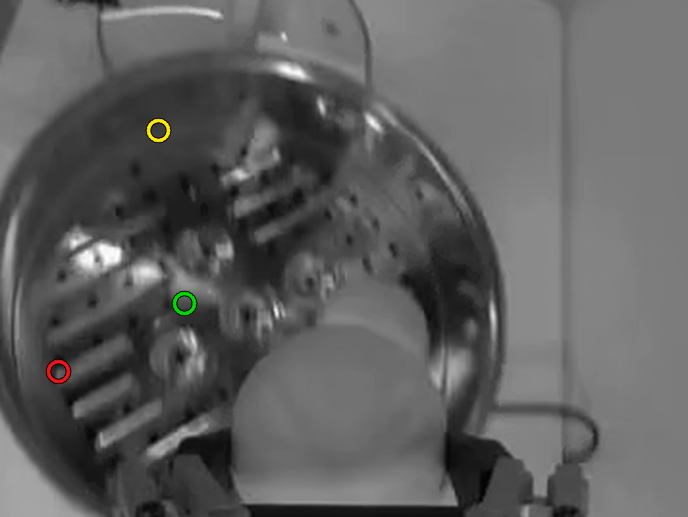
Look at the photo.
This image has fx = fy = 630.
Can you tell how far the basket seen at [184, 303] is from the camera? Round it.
40cm
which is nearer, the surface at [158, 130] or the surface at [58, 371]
the surface at [58, 371]
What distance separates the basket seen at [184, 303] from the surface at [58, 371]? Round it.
9cm
